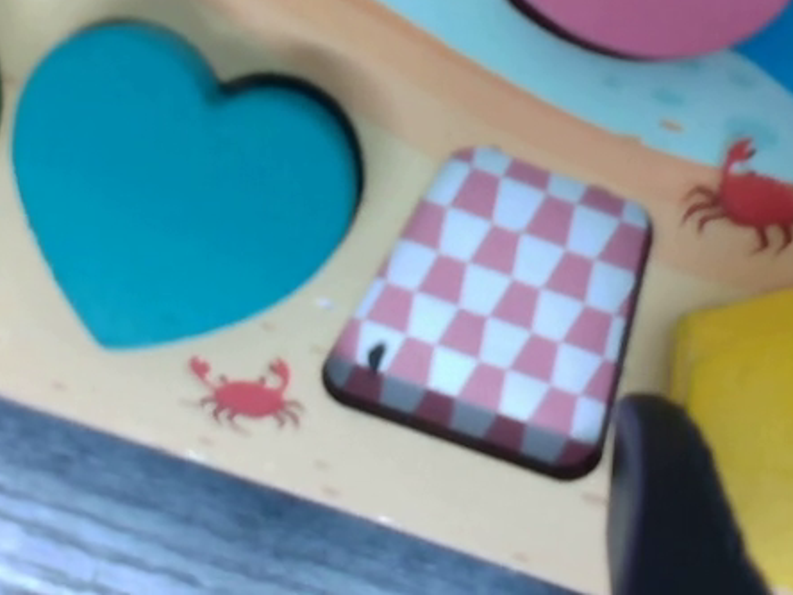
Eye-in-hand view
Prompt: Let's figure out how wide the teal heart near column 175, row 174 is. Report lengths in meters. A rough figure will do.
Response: Roughly 0.03 meters.

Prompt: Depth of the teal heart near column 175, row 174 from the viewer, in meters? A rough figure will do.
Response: Roughly 0.09 meters.

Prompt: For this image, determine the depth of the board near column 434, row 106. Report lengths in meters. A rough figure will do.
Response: Roughly 0.09 meters.

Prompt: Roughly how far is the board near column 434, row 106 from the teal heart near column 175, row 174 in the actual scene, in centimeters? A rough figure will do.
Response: Roughly 2 centimeters.

